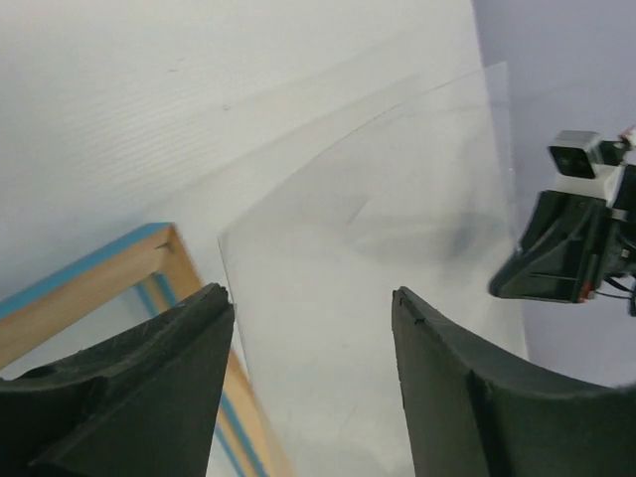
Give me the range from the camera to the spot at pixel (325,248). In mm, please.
298 millimetres.

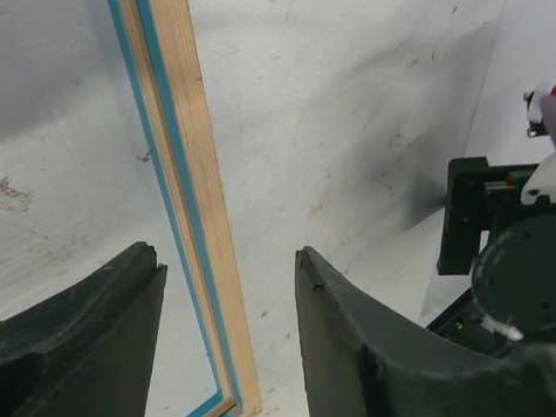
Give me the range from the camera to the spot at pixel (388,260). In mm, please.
409 millimetres.

